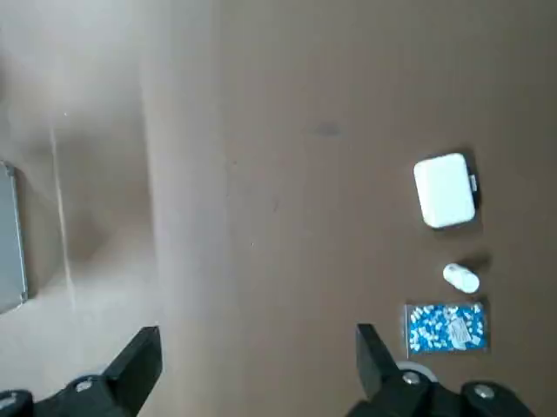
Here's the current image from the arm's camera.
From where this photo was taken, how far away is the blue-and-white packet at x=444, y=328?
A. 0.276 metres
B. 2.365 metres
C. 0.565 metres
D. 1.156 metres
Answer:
C. 0.565 metres
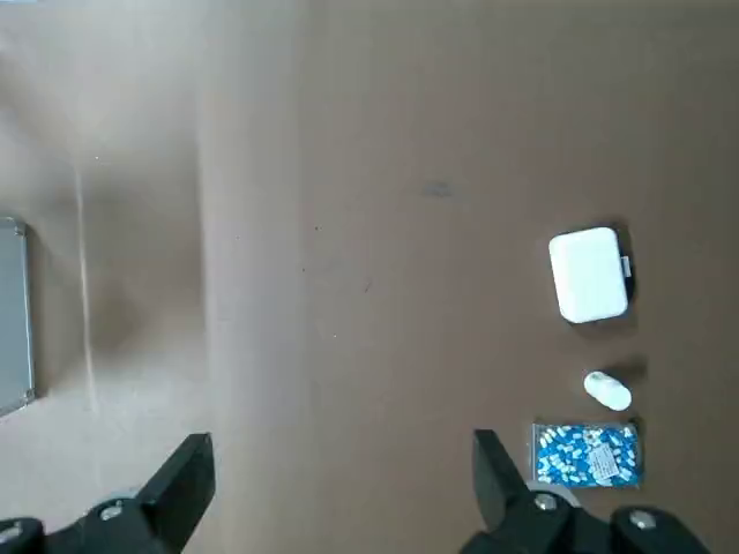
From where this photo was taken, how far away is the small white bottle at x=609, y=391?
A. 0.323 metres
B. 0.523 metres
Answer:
B. 0.523 metres
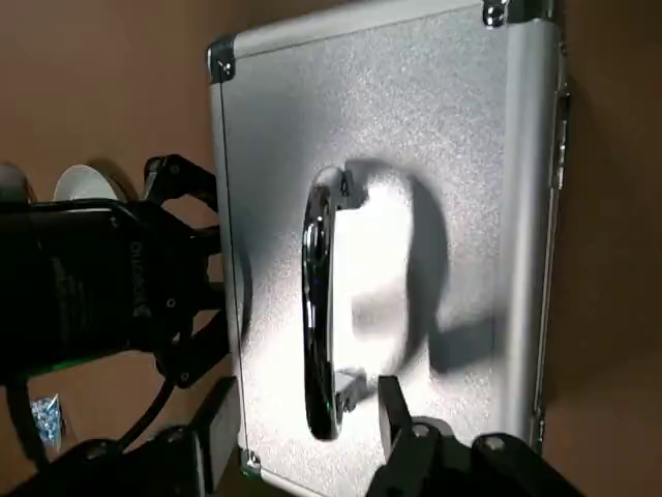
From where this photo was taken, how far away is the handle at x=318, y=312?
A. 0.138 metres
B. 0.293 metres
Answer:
A. 0.138 metres
